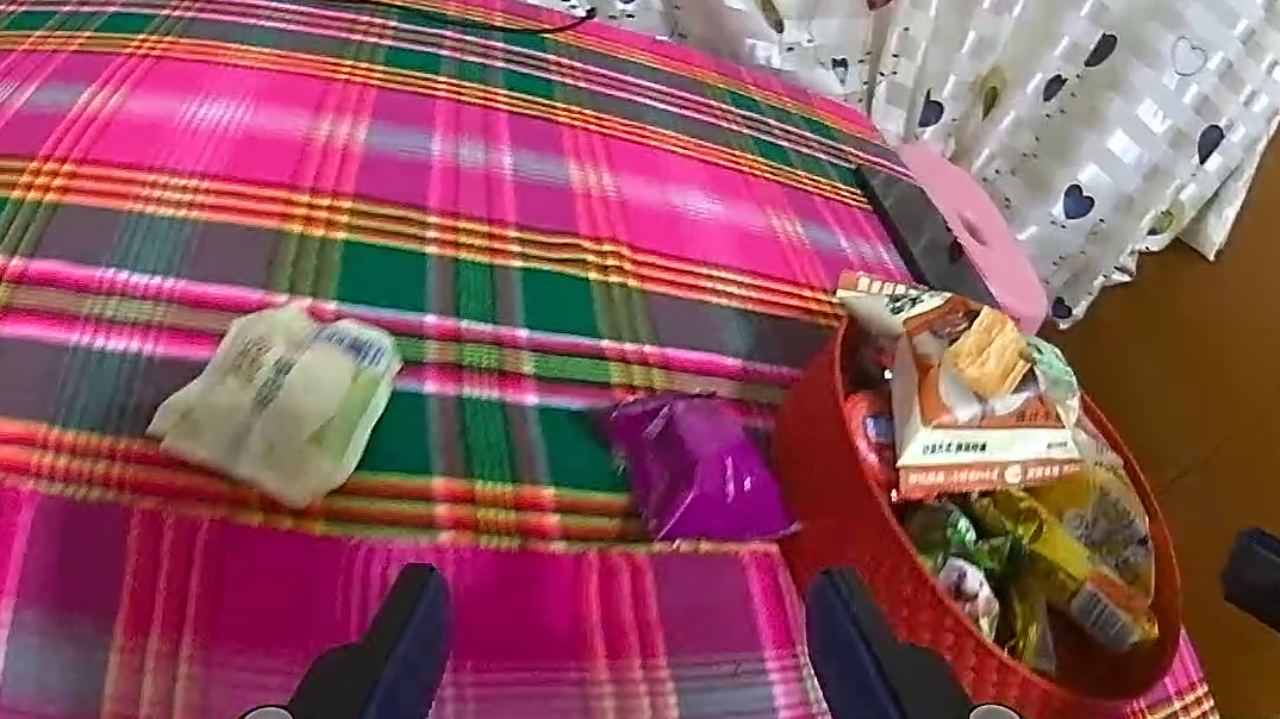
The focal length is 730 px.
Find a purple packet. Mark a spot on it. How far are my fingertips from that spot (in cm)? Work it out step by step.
Where the fingertips would meet: pixel (620, 583), depth ≈ 13.1 cm
Purple packet: pixel (700, 470), depth ≈ 23.4 cm
Ahead = object depth - fingertip depth = 23.4 - 13.1 = 10.3 cm
Right of the fingertips ≈ 2.5 cm
Down from the fingertips ≈ -1.0 cm
Straight-line distance = sqrt(ahead^2 + right^2 + down^2) = sqrt(10.3^2 + 2.5^2 + (-1.0)^2) = 10.6 cm
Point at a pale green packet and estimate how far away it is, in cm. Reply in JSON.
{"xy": [283, 393], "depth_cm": 20.6}
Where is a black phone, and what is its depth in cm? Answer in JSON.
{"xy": [921, 226], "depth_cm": 50.9}
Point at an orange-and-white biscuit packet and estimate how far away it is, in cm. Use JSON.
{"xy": [974, 393], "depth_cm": 23.8}
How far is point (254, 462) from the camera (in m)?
0.194
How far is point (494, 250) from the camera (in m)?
0.318
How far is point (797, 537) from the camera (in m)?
0.257
